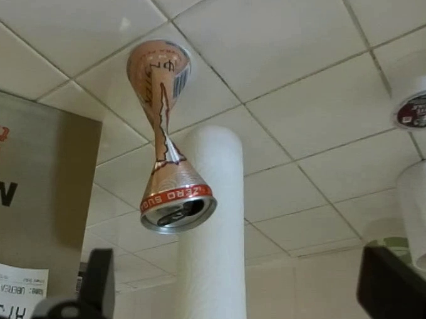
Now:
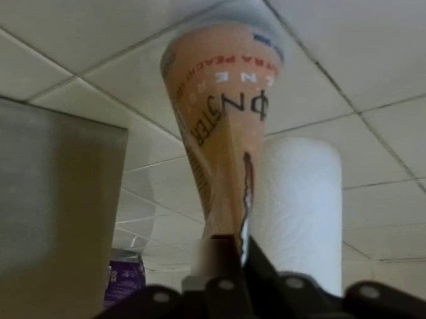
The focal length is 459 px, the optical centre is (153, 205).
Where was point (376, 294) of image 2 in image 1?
on the gripper
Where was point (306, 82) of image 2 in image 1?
[208, 81]
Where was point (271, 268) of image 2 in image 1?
on the gripper
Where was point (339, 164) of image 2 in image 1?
[240, 146]
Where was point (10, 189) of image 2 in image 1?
[25, 151]
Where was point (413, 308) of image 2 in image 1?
on the gripper
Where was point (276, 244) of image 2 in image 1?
hidden
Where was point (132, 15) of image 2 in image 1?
[107, 36]
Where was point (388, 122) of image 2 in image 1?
[262, 111]
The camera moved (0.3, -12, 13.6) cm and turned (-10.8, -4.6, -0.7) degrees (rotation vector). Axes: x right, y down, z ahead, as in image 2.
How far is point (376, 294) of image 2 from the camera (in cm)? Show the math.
Match in image 1: it moves with the camera, so can't triangulate
Estimated depth ≈ 11.8 cm
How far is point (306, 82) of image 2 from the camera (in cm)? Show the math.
Match in image 1: (208, 81)
Lens distortion: small
With the camera's turn undone = (208, 81) rotated by (10.8, 4.6, 0.7) degrees = (254, -20)
Shift in y = -20 − 82 = -102 px
Pixels from centre = -20 − 205 = -225 px
Depth = (focal length × move down − pixels from centre × move ahead) ÷ shift = (459 × (-12) − (-225) × 13.6) ÷ (-102) = (-5508 − (-3060)) ÷ (-102) = -2448 ÷ (-102) = 24.0 cm
